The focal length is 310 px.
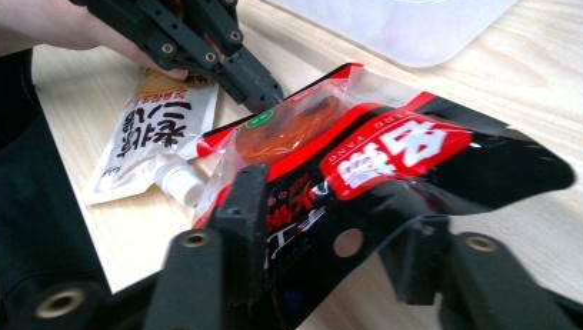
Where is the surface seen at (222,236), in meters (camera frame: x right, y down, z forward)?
(-0.016, 0.017, 0.072)

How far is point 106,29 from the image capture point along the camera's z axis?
18.2 centimetres

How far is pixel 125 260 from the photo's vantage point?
176 mm

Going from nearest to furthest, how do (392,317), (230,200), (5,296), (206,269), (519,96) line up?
(206,269) → (230,200) → (392,317) → (519,96) → (5,296)

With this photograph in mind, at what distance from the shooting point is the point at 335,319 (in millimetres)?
130

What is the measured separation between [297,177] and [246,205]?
0.047 meters

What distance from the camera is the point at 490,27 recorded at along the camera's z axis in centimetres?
19.0

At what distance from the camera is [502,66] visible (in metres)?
0.173

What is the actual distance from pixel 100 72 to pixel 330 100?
255 millimetres

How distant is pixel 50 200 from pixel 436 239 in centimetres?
32.6

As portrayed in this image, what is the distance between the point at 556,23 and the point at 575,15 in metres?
0.010

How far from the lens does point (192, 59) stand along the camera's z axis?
0.570 feet

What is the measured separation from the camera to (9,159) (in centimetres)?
31.3

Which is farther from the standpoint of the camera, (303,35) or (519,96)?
(303,35)

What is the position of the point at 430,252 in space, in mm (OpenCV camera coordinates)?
(34, 21, 76)

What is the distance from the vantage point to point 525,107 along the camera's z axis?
156 millimetres

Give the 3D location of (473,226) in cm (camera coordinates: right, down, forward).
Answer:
(7.9, 2.7, 13.5)

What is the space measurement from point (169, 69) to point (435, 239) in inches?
6.48

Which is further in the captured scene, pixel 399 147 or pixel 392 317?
pixel 392 317

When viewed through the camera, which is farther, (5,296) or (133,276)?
(5,296)

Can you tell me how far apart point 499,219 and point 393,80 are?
0.312ft

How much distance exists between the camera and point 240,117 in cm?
21.0

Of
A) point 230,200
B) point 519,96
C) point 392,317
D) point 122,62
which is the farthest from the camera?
point 122,62
